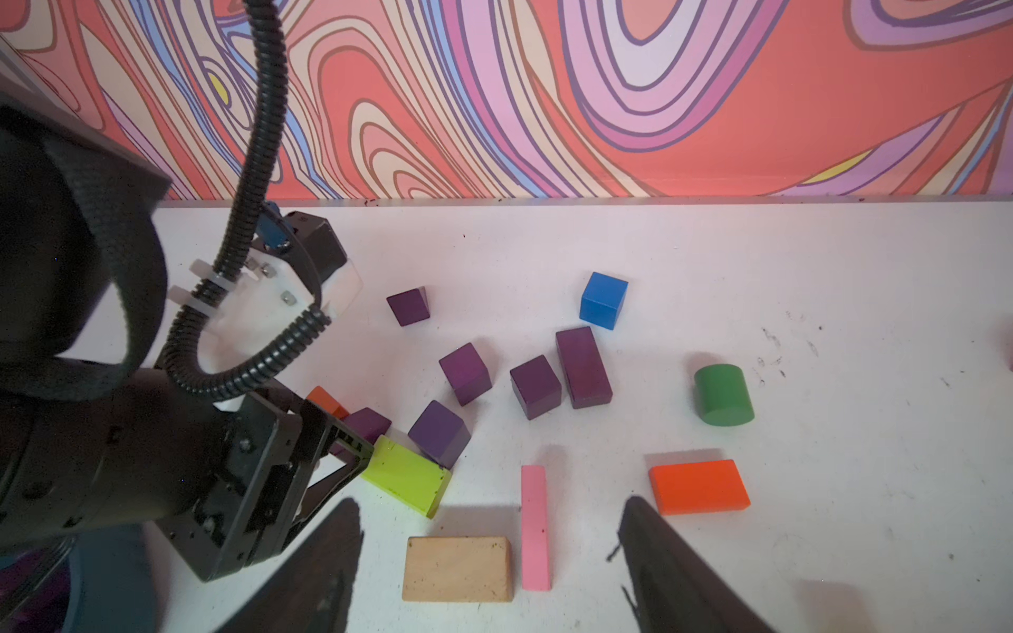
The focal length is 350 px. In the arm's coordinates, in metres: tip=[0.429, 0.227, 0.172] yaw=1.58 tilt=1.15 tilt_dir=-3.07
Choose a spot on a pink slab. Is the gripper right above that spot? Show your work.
Pink slab: pixel (534, 525)
Spot straight below the gripper: (523, 575)
Error right in the picture: about 0.008 m
Error up in the picture: about 0.023 m
Picture right, in the arm's axes = (cos(yaw), sin(yaw)) = (cos(1.58), sin(1.58)) = (-0.009, 1.000)
Picture up, in the arm's axes = (-sin(yaw), cos(yaw)) = (-1.000, -0.009)
Move = error right * picture right + error up * picture up = 0.008 * (-0.009, 1.000) + 0.023 * (-1.000, -0.009) = (-0.023, 0.008) m
New position = tip + move = (0.429, 0.227) + (-0.023, 0.008) = (0.406, 0.235) m
Distance to move = sqrt((-0.023)^2 + 0.008^2) = 0.024 m
Lined up (within 0.02 m)? 0.024 >= 0.02, so no
